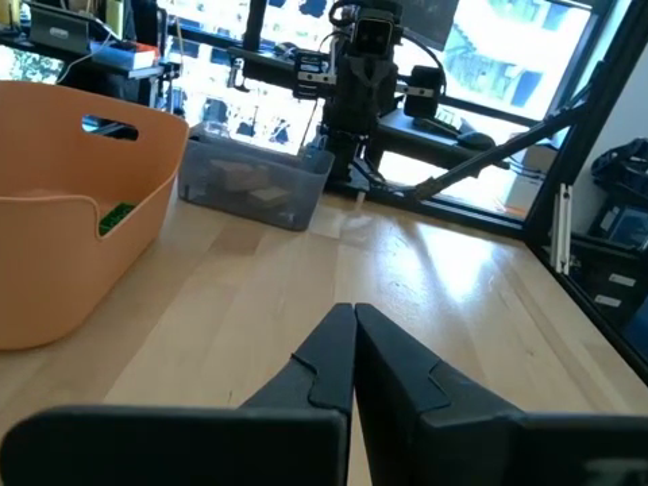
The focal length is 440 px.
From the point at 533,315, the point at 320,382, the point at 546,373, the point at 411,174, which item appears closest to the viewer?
the point at 320,382

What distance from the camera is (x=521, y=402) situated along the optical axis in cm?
37.7

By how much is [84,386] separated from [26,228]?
10.9 cm

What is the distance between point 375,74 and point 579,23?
369.5 cm

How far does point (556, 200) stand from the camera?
2.445 feet

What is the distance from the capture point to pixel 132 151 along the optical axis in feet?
1.543

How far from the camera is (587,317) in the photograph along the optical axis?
57.8cm

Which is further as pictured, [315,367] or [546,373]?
[546,373]

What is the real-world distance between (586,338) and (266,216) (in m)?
0.418

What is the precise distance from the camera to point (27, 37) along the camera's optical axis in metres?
1.863

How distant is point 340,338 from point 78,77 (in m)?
2.291

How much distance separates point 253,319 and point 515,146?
0.560 meters

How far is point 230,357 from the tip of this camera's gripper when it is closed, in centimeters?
24.7

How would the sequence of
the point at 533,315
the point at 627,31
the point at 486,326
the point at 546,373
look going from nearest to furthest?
the point at 546,373, the point at 486,326, the point at 533,315, the point at 627,31

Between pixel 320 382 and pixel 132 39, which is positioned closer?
pixel 320 382

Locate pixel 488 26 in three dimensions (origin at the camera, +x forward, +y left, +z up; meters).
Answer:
(3.410, -1.270, 1.682)

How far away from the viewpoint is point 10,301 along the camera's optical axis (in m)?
0.257

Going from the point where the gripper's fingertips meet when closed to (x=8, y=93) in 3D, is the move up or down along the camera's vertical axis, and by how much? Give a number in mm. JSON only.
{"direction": "up", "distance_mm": 166}

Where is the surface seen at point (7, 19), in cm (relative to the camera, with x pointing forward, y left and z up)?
(194.9, 144.9, 102.3)

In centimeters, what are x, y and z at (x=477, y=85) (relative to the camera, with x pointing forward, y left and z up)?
(359.1, -124.8, 128.4)

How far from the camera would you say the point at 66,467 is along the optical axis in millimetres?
35

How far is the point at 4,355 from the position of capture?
0.277m

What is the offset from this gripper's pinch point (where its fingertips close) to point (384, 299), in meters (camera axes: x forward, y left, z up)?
(0.368, -0.058, -0.041)

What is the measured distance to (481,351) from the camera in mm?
436

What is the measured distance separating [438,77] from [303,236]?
0.918 ft

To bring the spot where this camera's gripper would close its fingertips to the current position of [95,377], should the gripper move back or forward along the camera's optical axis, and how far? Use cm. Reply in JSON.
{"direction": "forward", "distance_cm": 17.2}

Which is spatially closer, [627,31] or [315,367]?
[315,367]
